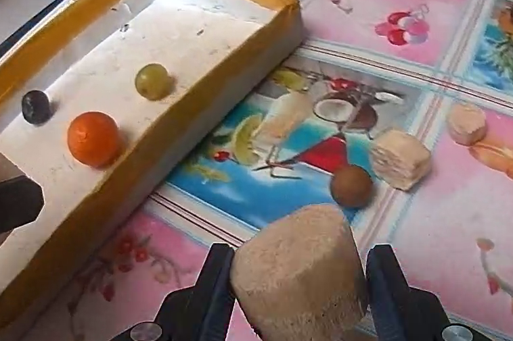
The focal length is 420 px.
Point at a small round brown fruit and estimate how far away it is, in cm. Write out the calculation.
Pixel: (350, 186)
Edges: (329, 186), (373, 186)
Size in the image = 373 − 329 = 44 px
Real size ≈ 2.1 cm
Depth = focal length × real size / size in the image = 420 × 2.1 / 44 = 20.0 cm
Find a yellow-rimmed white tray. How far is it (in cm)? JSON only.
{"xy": [218, 30], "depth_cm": 32.3}
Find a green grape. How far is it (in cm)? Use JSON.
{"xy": [151, 82], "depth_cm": 27.3}
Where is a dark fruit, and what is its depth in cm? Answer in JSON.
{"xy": [34, 103], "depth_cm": 27.8}
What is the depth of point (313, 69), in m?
0.279
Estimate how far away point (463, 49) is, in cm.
27.4
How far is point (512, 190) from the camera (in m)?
0.198
